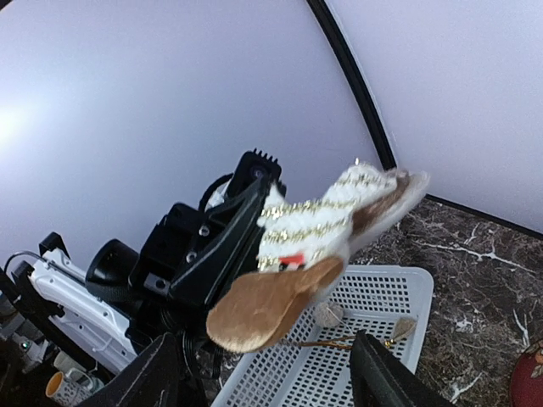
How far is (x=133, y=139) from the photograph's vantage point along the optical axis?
551mm

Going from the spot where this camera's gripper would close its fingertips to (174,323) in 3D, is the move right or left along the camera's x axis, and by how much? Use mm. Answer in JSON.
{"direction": "left", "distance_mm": 68}

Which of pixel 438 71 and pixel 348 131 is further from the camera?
pixel 348 131

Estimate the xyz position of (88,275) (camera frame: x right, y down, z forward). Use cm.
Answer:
(-15.6, 6.3, 22.1)

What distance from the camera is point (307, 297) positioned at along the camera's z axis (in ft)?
0.303

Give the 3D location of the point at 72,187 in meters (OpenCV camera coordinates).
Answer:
(-0.404, -0.035, 0.524)

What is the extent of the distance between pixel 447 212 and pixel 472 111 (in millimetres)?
252

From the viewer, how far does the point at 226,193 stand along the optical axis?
0.229m

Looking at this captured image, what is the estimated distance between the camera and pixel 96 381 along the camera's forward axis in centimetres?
62.4

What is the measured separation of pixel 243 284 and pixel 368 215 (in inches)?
2.26

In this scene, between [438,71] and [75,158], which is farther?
[75,158]

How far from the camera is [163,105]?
0.556m

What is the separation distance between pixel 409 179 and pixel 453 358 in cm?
42.4

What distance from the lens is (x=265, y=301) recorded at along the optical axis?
0.101 m

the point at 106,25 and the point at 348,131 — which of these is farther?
the point at 348,131

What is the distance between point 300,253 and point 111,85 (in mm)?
576

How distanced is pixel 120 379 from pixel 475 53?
586 mm

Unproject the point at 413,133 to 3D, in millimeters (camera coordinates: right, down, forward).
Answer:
(368, -173, 636)

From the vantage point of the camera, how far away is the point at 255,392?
41.2cm

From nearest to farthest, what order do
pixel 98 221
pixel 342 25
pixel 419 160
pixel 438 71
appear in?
1. pixel 438 71
2. pixel 98 221
3. pixel 342 25
4. pixel 419 160

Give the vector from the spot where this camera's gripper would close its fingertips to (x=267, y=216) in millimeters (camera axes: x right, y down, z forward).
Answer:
(1, -47, 31)

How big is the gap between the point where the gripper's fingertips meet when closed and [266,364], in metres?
0.412

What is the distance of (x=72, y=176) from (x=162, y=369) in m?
0.585

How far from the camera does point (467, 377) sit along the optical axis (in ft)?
0.987

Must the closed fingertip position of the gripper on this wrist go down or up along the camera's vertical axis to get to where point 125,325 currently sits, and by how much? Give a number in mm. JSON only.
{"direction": "down", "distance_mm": 79}

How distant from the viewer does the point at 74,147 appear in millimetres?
507

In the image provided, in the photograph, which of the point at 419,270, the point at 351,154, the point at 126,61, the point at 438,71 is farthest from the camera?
the point at 351,154
